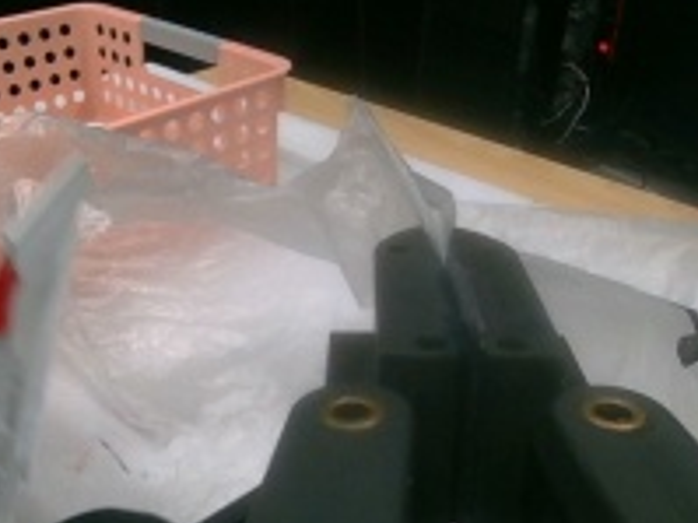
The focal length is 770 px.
Q: Range to point (289,124)? Answer in a sentence.
A: Measured from the camera, point (289,124) is 57.4 centimeters away.
Q: For this image, determine the depth of point (601,22). Answer in a sentence.
A: The z-distance from the camera to point (601,22) is 190.9 centimeters.
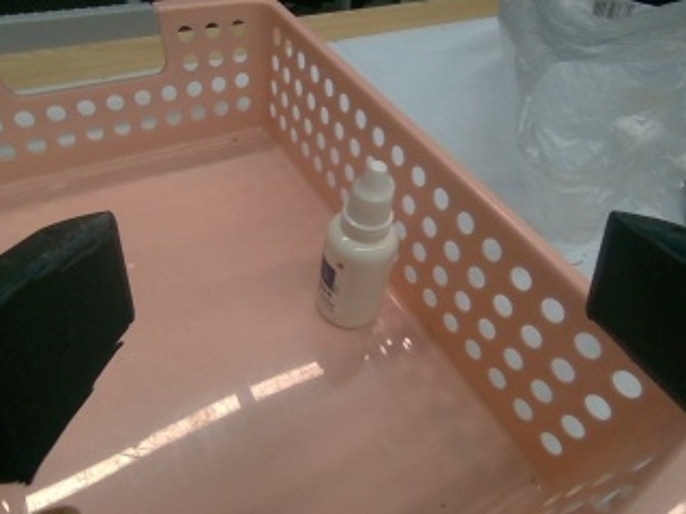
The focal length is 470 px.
Q: Range to point (573,114)? Answer in a sentence.
A: Measured from the camera, point (573,114) is 21.3 centimeters away.
Q: For this image, determine the depth of point (217,298). Answer in a sentence.
A: The z-distance from the camera to point (217,298) is 22.3 centimeters.
